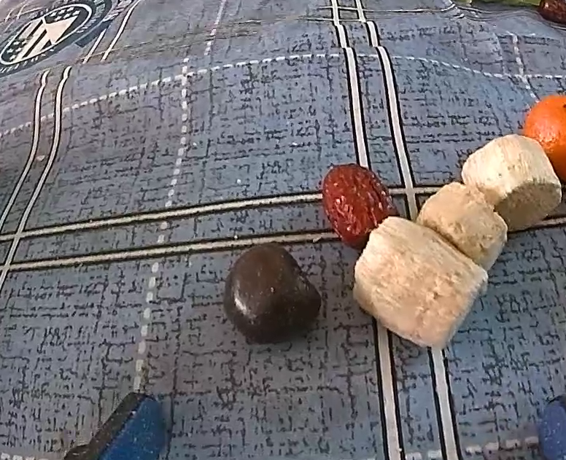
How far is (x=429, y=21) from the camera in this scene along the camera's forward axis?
19.9cm

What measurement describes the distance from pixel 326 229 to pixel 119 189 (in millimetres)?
86

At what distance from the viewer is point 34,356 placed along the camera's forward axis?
130 millimetres

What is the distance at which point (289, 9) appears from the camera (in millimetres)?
250

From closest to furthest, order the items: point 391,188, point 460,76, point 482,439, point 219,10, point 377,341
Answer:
point 482,439 → point 377,341 → point 391,188 → point 460,76 → point 219,10

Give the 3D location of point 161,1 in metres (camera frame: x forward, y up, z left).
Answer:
(0.289, 0.165, 0.093)

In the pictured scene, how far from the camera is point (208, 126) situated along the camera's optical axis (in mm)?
182

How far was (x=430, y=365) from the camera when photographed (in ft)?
0.37

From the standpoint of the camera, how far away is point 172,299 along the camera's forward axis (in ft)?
0.45

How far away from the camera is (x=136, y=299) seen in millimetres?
139

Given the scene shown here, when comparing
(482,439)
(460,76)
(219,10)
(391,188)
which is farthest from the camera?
(219,10)

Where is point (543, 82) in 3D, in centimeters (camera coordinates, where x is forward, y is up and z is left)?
(18.2, 7.5, -12.2)

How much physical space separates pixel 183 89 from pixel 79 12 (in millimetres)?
219

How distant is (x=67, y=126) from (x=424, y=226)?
0.562 feet

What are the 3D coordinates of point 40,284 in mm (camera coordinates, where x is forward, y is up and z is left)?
(148, -18, 90)

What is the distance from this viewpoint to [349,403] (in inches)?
4.32

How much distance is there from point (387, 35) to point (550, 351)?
160 millimetres

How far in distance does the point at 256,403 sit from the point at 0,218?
0.15m

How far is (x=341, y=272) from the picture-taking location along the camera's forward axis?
0.14m

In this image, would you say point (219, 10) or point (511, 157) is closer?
point (511, 157)

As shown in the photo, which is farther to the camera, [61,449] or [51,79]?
[51,79]

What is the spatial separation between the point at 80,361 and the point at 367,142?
129mm

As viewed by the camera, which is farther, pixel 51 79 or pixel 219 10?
pixel 219 10
